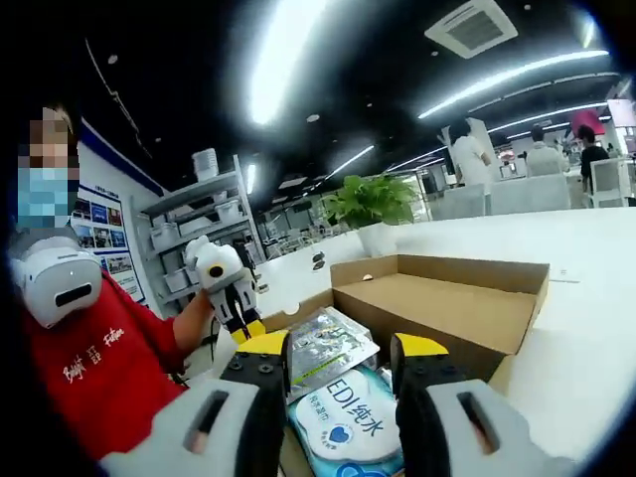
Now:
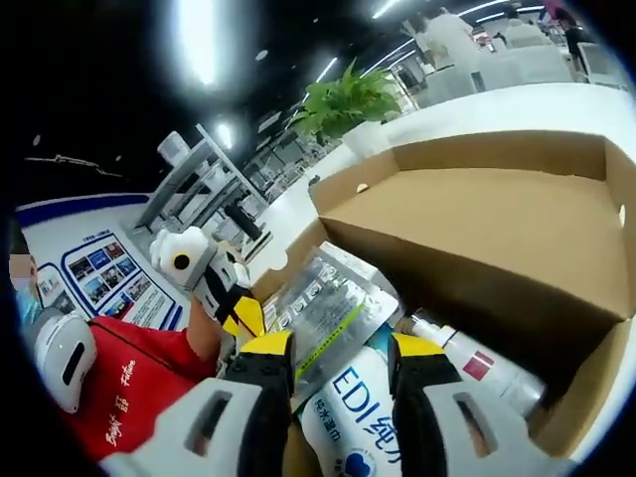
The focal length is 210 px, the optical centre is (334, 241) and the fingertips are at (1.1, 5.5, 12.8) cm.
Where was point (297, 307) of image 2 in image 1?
[301, 342]
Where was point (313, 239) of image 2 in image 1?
[322, 302]
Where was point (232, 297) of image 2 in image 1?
[246, 317]
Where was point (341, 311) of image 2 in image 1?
[337, 349]
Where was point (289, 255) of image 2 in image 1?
[301, 307]
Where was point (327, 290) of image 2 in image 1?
[328, 336]
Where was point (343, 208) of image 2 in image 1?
[350, 286]
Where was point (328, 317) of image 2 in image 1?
[327, 351]
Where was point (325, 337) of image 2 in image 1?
[322, 362]
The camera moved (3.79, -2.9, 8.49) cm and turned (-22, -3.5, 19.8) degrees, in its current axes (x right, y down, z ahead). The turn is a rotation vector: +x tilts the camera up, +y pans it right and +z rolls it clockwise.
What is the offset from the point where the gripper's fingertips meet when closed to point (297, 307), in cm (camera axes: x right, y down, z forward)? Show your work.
In image 1: (301, 342)
Lens distortion: too large to triangulate
Depth ≈ 18.9 cm
Right of the camera ≈ -3.5 cm
Down from the camera ≈ 6.3 cm
Offset = (right, down, depth) − fingertips = (-3.5, 6.3, 18.9) − (1.1, 5.5, 12.8) = (-4.6, 0.8, 6.1) cm
Between the fingers? no
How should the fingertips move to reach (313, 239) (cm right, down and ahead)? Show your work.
In image 1: (322, 302)
Lens distortion: small
With the camera's turn undone = (322, 302) rotated by (22, 3.5, -19.8) degrees = (342, 219)
Disparity in x = 342 − 313 = 29 px
Pixels from centre = 342 − 334 = 8 px
Depth = (focal length × move right − pixels from centre × move ahead) ÷ disparity = (210 × 3.79 − 8 × 8.49) ÷ 29 = (795.9 − 67.92) ÷ 29 = 727.98 ÷ 29 = 25.1 cm
Right of the camera = (x − centre x) × depth ÷ focal length = (313 − 334) × 25.1 ÷ 210 = -2.5 cm
Down from the camera = (y − centre y) × depth ÷ focal length = (239 − 241) × 25.1 ÷ 210 = -0.2 cm
Offset = (right, down, depth) − fingertips = (-2.5, -0.2, 25.1) − (1.1, 5.5, 12.8) = (-3.6, -5.7, 12.3) cm
Between the fingers? no
